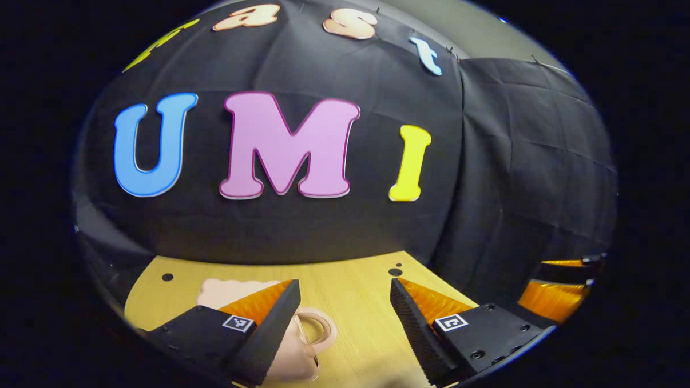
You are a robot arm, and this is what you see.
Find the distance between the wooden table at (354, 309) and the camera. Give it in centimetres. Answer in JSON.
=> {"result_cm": 45.2}
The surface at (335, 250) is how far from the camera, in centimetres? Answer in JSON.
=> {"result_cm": 66.2}
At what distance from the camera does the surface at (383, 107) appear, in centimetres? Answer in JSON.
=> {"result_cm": 53.7}
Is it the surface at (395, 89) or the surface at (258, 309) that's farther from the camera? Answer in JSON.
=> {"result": "surface at (395, 89)"}
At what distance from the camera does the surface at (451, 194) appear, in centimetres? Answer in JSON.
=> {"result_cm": 79.1}
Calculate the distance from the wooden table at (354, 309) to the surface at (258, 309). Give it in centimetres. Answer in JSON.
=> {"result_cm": 49.4}
